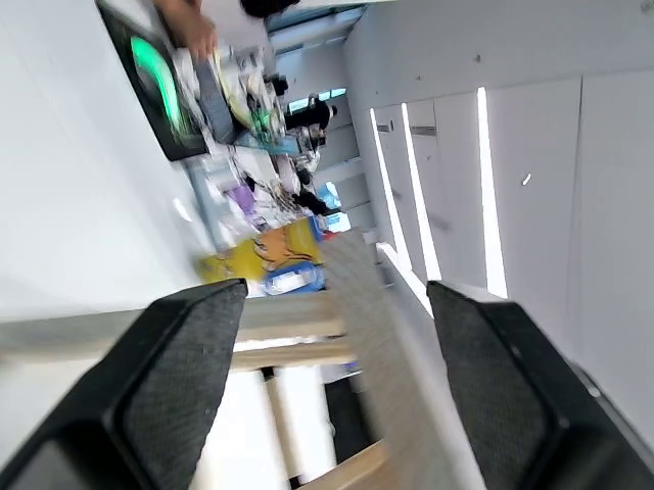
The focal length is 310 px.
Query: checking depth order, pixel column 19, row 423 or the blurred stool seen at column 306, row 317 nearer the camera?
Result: The blurred stool seen at column 306, row 317.
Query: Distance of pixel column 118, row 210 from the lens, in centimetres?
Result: 35.3 cm.
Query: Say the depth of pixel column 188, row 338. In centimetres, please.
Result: 6.7 cm.
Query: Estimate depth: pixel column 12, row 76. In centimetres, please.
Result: 26.0 cm.
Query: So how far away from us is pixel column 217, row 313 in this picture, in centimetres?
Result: 8.1 cm.
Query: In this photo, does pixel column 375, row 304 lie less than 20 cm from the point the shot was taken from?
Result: Yes.
